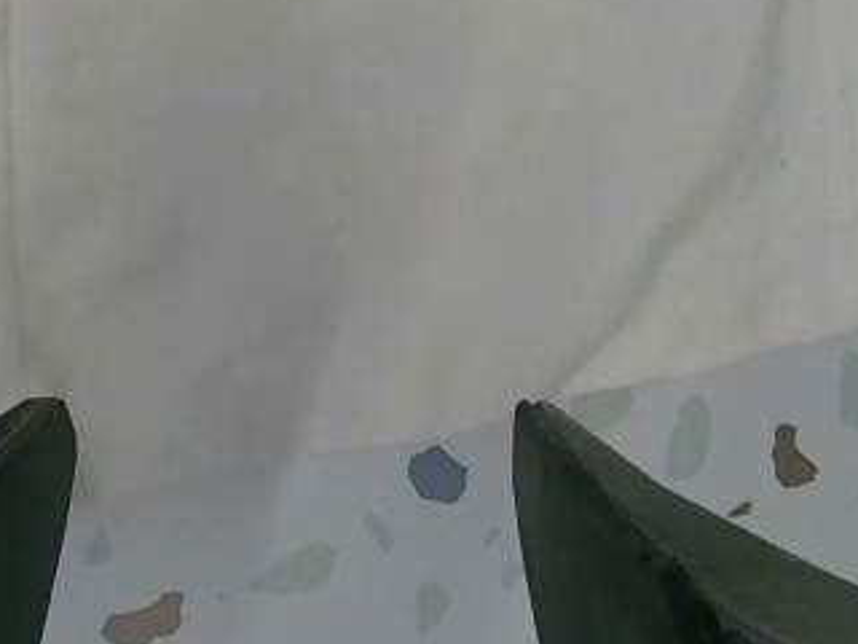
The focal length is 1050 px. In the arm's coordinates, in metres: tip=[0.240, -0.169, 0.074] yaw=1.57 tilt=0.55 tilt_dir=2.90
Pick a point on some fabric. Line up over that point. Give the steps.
Fabric: at (280, 25)
Where the gripper would land: (255, 270)
Gap right in the image ≈ 0.005 m
Gap up in the image ≈ 0.048 m
Image right, in the arm's axes = (cos(yaw), sin(yaw)) = (cos(1.57), sin(1.57)) = (0.001, 1.000)
Image up, in the arm's axes = (-sin(yaw), cos(yaw)) = (-1.000, 0.001)
Move = gap right · image right + gap up · image up = 0.005 · (0.001, 1.000) + 0.048 · (-1.000, 0.001) = (-0.048, 0.005) m
Target = tip + move = (0.240, -0.169) + (-0.048, 0.005) = (0.192, -0.164) m
Distance to move = √((-0.048)² + 0.005²) = 0.048 m
Lined up before moving (within 0.02 m)? 0.048 ≥ 0.02, so no
